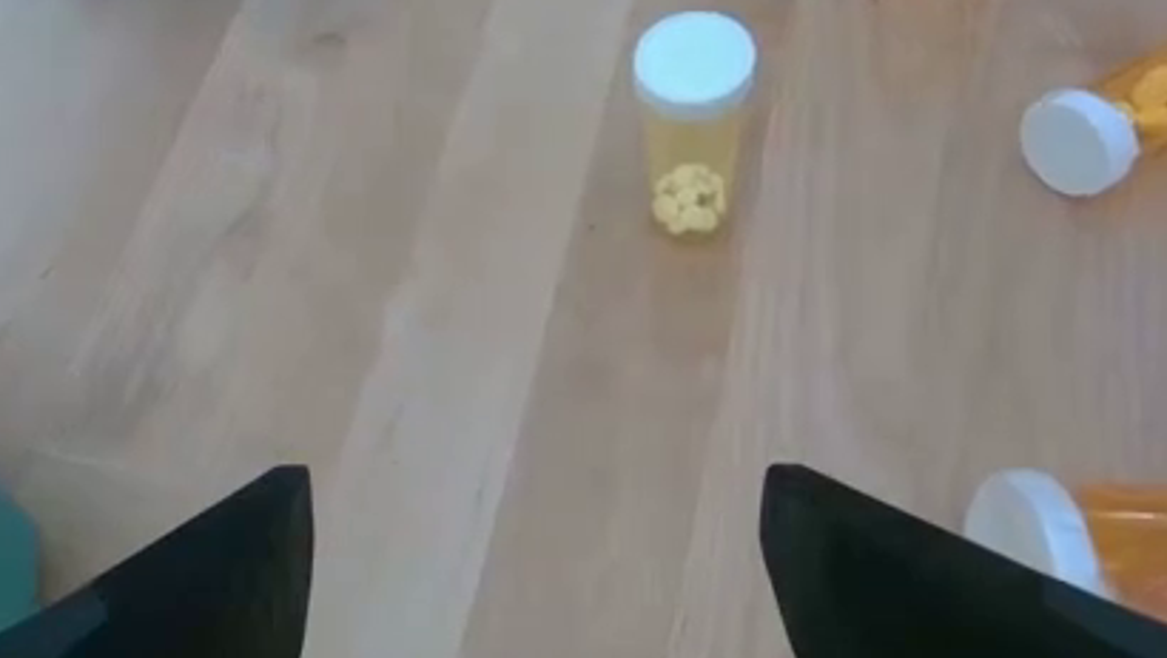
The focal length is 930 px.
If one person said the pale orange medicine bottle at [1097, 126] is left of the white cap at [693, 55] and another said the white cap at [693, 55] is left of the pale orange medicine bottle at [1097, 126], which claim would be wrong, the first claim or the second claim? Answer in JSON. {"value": "the first claim"}
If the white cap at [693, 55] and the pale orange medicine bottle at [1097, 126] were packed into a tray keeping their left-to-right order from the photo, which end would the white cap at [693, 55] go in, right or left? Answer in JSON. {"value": "left"}
